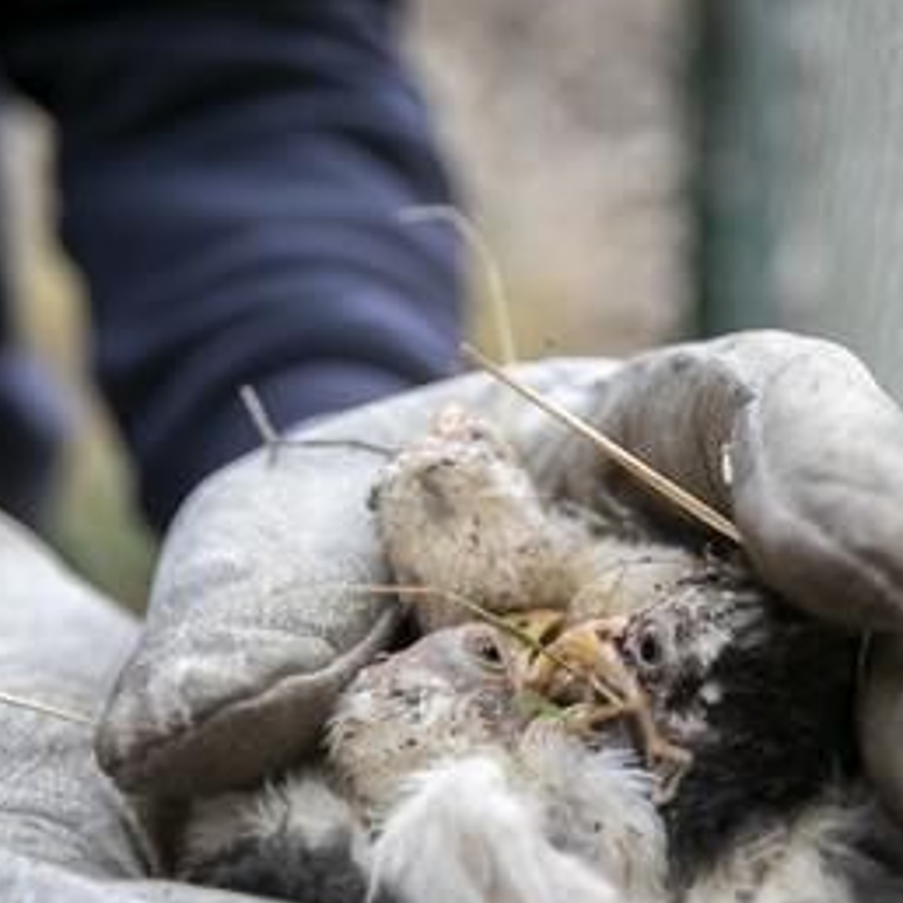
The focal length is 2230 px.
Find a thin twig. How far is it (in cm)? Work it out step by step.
Location: (614, 453)
Opposite edges: (463, 348), (743, 544)
Span in the image = √((743 − 463)² + (544 − 348)²) = 342 px
Real span ≈ 5.7 cm
Depth = focal length × real span ÷ span in the image = 2230 × 5.7 ÷ 342 = 37.2 cm
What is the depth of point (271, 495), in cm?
39.9
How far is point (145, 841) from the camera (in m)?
0.374
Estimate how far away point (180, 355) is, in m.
0.558
